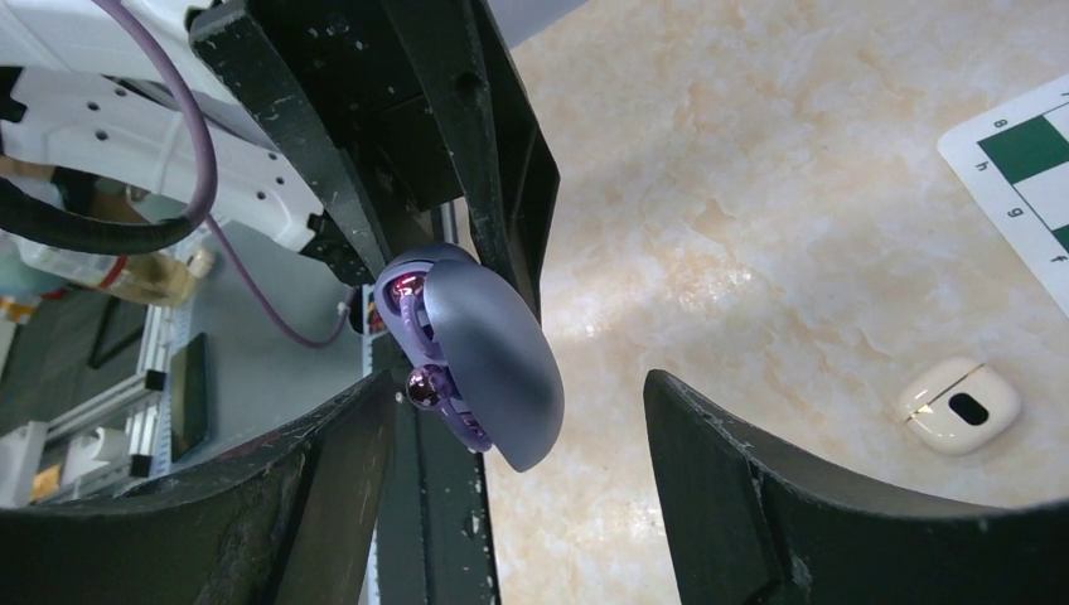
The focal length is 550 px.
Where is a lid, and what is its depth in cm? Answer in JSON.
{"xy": [492, 366], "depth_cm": 12.9}
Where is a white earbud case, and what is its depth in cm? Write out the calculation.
Pixel: (962, 406)
Edge pixels: (923, 441), (993, 371)
Size in pixels = sqrt((993 - 923)^2 + (441 - 371)^2) = 99 px
Actual size ≈ 5.3 cm
Distance from the camera = focal length * actual size / size in pixels = 550 * 5.3 / 99 = 29.4 cm
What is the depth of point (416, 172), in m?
0.199
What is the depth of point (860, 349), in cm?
35.4
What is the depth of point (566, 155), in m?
0.538
